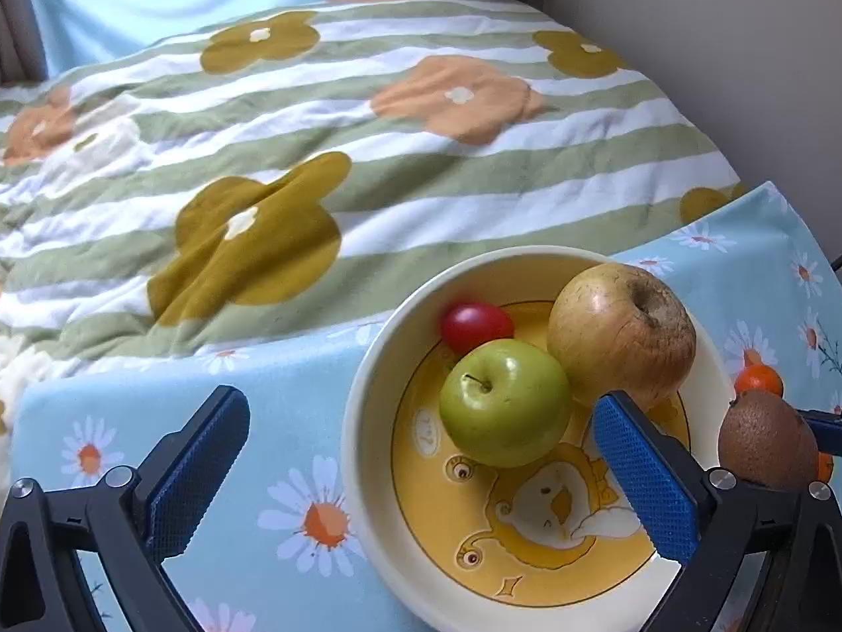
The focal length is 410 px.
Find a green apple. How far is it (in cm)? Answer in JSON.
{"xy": [505, 405], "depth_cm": 14.3}
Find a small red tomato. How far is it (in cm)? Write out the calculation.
Location: (472, 324)
Opposite edges: (441, 337), (505, 313)
Size in the image = sqrt((505 - 441)**2 + (337 - 313)**2) = 68 px
Actual size ~ 3.2 cm
Depth = focal length * actual size / size in the image = 410 * 3.2 / 68 = 19.3 cm
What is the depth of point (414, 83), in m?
0.652
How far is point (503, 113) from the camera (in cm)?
61.1
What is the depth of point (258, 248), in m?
0.433
